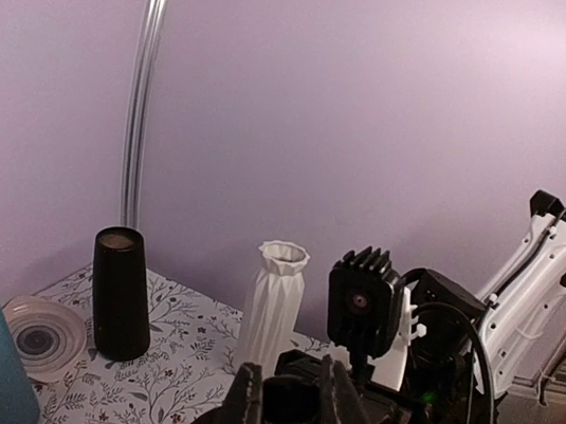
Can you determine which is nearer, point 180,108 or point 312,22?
point 312,22

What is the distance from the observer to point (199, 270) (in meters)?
0.814

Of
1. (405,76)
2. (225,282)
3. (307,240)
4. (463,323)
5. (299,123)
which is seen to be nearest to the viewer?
(463,323)

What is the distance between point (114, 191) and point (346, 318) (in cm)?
72.8

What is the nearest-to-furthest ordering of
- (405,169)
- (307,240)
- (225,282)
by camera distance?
(405,169)
(307,240)
(225,282)

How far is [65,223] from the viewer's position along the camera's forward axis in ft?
2.102

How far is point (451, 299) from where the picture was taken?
0.236m

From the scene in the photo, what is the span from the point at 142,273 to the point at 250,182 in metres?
0.292

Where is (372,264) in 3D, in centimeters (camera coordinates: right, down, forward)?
(4.2, 2.5, 16.5)

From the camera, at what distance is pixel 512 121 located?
0.517m

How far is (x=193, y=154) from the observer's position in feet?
2.408

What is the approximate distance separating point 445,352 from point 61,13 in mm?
688

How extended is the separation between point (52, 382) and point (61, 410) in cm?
4.5

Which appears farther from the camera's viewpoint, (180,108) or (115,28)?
(180,108)

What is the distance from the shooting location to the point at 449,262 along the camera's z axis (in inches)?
24.49

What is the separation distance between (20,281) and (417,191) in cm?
75.6

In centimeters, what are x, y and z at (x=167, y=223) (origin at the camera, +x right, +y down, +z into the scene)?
(-26.6, 2.8, 80.7)

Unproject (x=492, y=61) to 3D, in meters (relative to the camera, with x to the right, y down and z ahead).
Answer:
(0.354, -0.250, 0.501)

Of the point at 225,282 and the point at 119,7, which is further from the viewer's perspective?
the point at 225,282

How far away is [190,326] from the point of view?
65.3 centimetres

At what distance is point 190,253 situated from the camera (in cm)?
80.7

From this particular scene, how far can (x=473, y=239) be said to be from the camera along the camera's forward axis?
596 millimetres

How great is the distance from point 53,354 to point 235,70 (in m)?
0.605
